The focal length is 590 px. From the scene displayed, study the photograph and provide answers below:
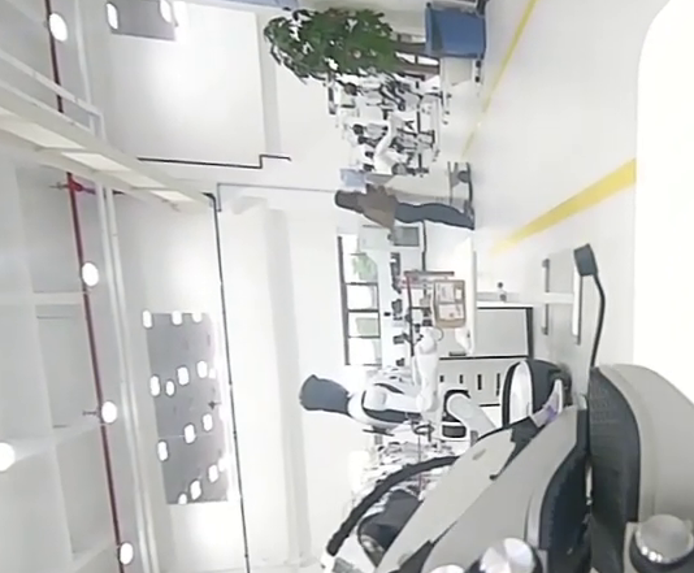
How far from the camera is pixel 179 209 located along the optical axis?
26.518ft

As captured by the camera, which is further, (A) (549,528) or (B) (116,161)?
(B) (116,161)

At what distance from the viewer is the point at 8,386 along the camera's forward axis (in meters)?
6.52

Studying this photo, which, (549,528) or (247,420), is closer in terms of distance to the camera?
(549,528)

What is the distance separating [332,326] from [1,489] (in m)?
3.15

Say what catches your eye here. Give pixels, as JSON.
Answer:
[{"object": "zip tie", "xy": [585, 260]}]

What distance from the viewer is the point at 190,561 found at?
7449mm

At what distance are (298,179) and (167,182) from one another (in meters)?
1.26

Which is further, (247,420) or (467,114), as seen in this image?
(247,420)

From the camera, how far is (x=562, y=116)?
10.770 ft

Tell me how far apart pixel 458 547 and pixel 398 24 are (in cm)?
603.0

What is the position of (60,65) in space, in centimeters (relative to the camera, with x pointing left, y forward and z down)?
(232.6, 732.8, -188.9)

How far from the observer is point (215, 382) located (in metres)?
7.68

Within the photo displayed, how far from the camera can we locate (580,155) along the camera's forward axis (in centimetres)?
298.0

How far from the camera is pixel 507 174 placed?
182.35 inches

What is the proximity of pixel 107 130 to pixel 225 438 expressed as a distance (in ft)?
11.26

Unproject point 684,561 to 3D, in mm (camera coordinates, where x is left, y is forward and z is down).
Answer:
(-45, 67, 38)

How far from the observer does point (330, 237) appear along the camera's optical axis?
24.902 ft
